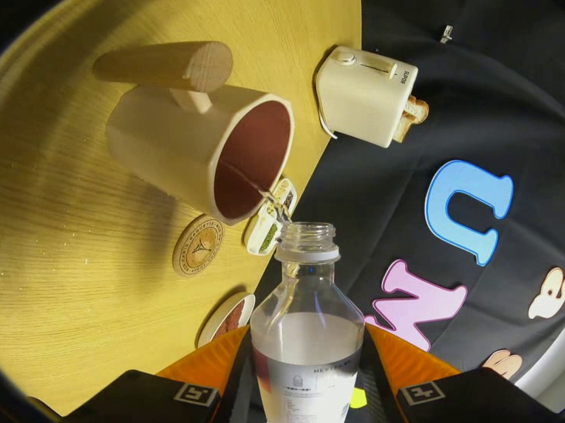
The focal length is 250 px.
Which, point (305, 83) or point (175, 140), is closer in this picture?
point (175, 140)

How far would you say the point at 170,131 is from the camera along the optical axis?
95 mm

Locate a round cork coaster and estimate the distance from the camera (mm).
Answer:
(198, 245), 273 mm

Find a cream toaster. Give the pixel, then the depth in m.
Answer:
(365, 94), 0.342 m

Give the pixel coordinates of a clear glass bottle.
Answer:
[307,334]

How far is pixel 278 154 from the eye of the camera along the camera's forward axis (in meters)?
0.141

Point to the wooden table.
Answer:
[66,242]

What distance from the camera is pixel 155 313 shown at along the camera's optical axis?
235 millimetres

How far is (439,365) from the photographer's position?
0.072 metres

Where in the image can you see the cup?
(201,146)

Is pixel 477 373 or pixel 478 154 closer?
pixel 477 373

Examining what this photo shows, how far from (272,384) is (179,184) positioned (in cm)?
12.0

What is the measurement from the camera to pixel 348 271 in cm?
67.8

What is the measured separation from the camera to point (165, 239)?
216 mm

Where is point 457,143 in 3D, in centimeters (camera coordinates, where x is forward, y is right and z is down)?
(63.8, 54.3, -25.7)

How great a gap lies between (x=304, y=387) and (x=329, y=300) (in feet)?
0.173

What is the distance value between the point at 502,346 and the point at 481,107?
102.5cm

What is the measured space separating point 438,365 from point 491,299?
817 mm

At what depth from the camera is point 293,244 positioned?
11.5cm

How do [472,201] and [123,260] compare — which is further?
[472,201]

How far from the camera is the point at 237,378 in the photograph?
0.263 feet

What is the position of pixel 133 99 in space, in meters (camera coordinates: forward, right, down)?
(0.108, -0.083, -0.070)
